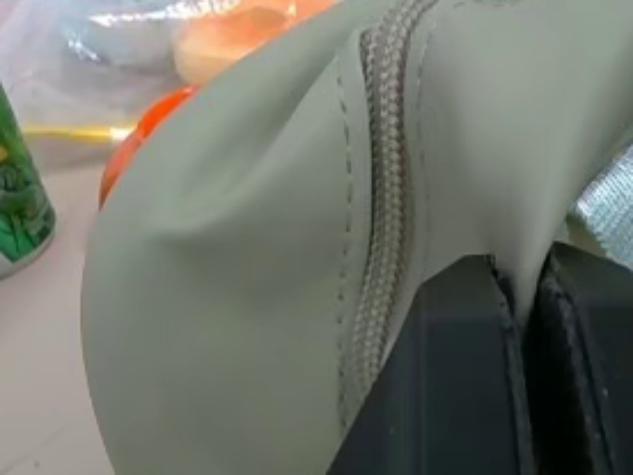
Operator: How far into the scene is the pouch at x=393, y=143, counting from the camera (cm)? Digits only.
Robot: 11.3
Operator: In this picture, how far from the camera is point x=333, y=242 (cm)? Digits only.
Robot: 12.1
Operator: What's the z-distance of point x=235, y=102 from the camera (cm)? Digits only.
Robot: 13.7
Operator: How much is the distance from point x=104, y=30 to the pouch at x=393, y=143 (cm)? Digits only.
Robot: 37.7
Operator: For this image, determine the depth of point x=264, y=161. [cm] Digits only.
Robot: 12.6
Operator: Distance of point x=494, y=191 from the lens (cm)? Digits only.
Robot: 10.2
Operator: Which object lies further away from the lens, point x=510, y=209 or point x=104, y=30?
Robot: point x=104, y=30
Operator: Say the depth of point x=581, y=457. [cm] Digits only.
Robot: 6.5
